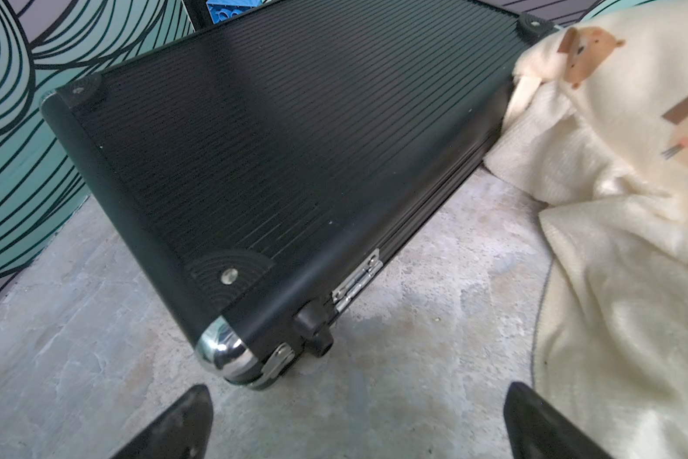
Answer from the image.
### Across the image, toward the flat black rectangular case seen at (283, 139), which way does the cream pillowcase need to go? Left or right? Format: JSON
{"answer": "left"}

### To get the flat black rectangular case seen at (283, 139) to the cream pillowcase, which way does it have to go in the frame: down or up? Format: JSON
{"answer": "down"}

